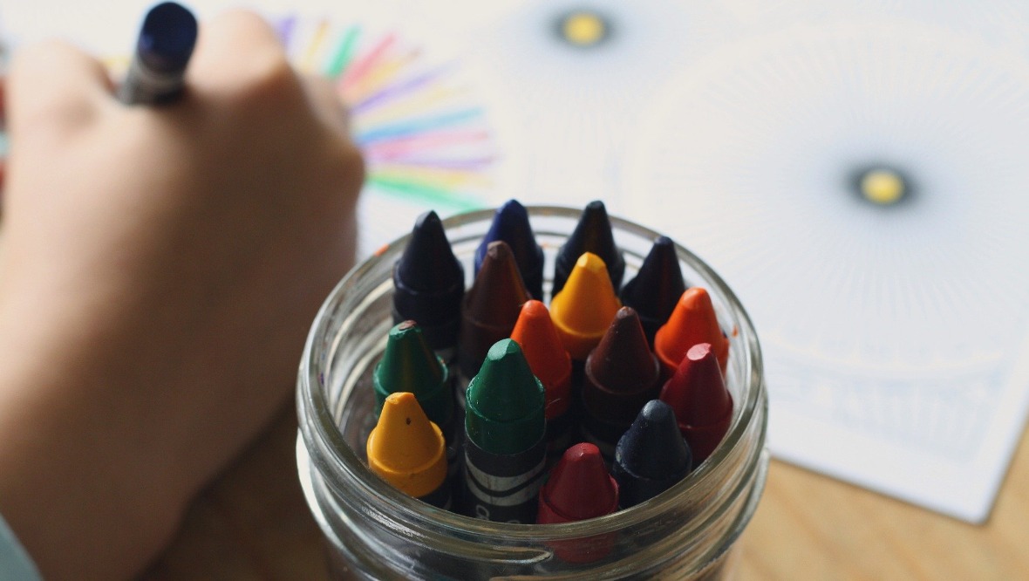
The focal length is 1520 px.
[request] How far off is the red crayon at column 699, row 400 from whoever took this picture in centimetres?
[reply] 21.2 cm
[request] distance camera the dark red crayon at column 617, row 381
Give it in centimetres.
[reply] 21.4 cm
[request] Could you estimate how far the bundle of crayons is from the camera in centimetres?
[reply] 21.5 cm
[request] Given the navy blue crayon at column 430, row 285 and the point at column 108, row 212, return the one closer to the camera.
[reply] the navy blue crayon at column 430, row 285
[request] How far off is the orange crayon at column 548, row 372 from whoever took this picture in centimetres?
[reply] 21.5 cm
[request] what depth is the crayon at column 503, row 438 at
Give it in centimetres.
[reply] 20.7 cm
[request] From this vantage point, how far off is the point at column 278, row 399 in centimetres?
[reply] 28.4 cm
